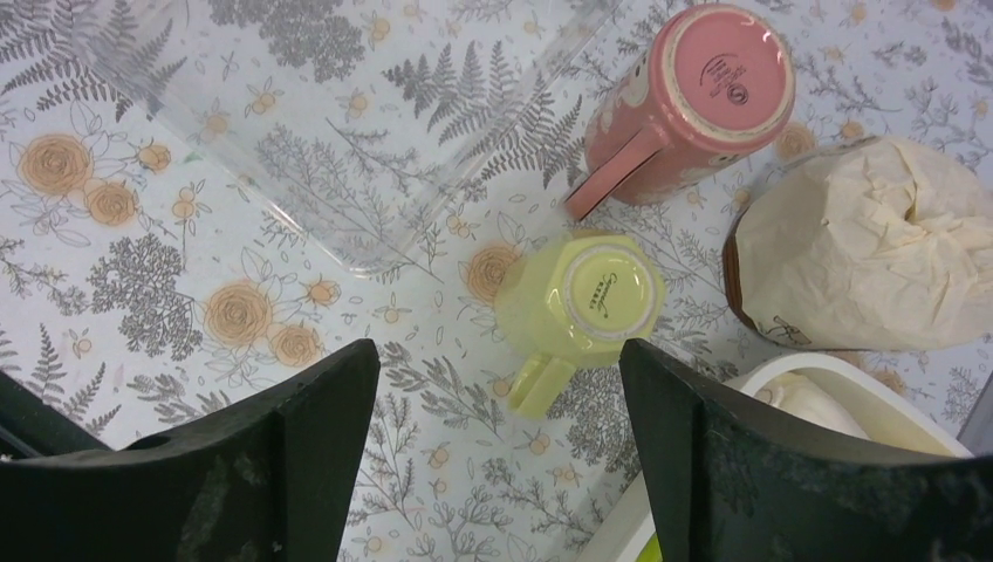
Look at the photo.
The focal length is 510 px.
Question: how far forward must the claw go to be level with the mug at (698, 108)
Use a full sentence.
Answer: Only counting the approach direction, the mug at (698, 108) is forward of the fingertip plane by 15.9 cm.

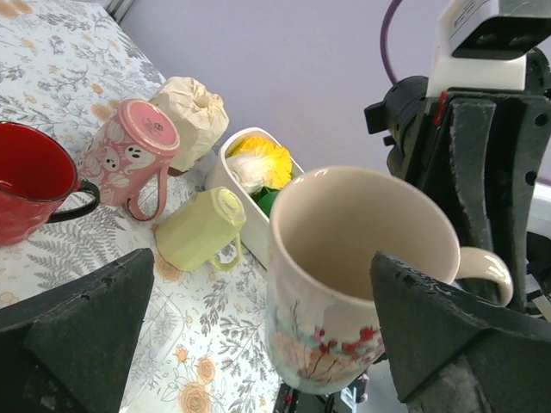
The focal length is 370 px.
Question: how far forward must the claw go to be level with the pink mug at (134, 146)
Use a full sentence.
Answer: Only counting the approach direction, the pink mug at (134, 146) is forward of the fingertip plane by 24.2 cm.

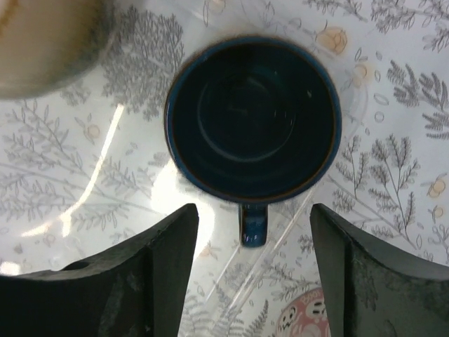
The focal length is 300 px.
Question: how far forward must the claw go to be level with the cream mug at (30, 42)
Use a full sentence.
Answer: Only counting the approach direction, the cream mug at (30, 42) is forward of the fingertip plane by 1.9 cm.

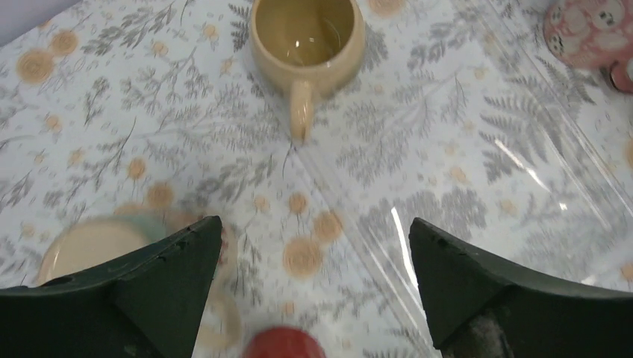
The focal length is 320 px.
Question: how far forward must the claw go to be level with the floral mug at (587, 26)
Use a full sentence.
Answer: Only counting the approach direction, the floral mug at (587, 26) is forward of the fingertip plane by 21.4 cm.

